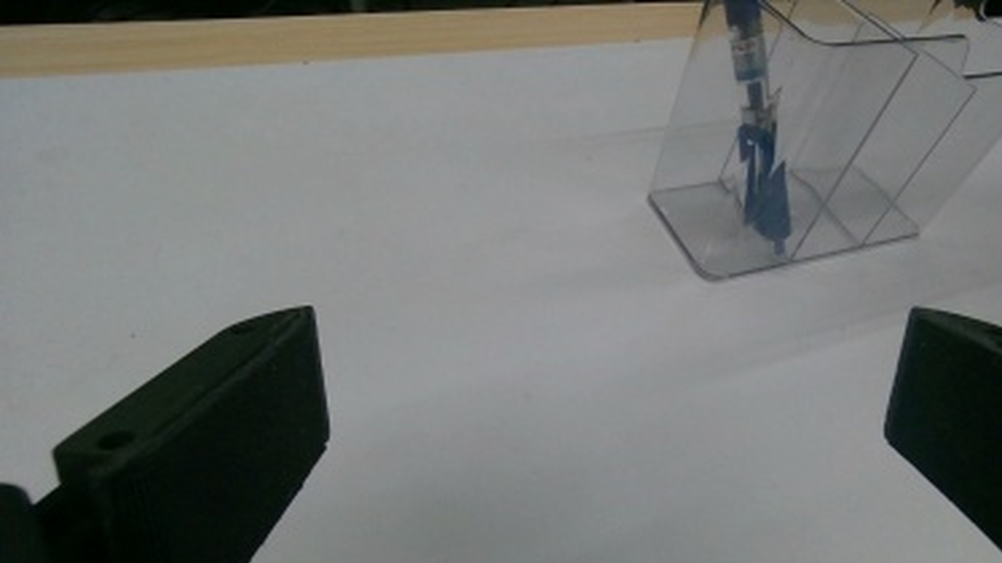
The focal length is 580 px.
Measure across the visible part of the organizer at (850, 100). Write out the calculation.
Real span ≈ 13.3 cm
Edges: (665, 139), (995, 139)
Span in pixels = 995 - 665 = 330 px
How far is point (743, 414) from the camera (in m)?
0.205
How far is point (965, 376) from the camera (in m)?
0.080
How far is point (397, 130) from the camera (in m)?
0.281
